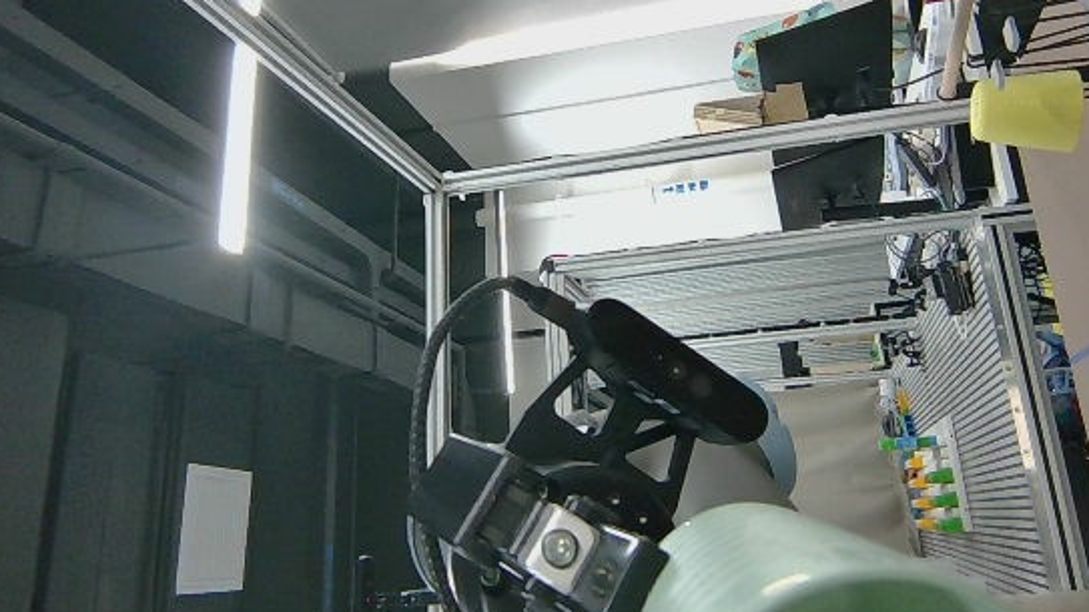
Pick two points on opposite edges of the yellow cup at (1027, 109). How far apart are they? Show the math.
Physical span ≈ 6.6 cm
Edge pixels: (1027, 75), (1027, 147)
Span in pixels = 147 − 75 = 72 px
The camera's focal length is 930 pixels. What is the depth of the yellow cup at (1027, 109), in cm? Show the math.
Distance from the camera = focal length × physical span / span in pixels = 930 × 6.6 / 72 = 85.2 cm
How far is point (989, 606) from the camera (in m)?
0.16
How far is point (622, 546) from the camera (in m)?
0.22
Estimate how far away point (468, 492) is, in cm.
25.2
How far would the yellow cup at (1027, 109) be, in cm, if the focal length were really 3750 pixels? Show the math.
Distance from the camera = focal length × physical span / span in pixels = 3750 × 6.6 / 72 = 343.8 cm
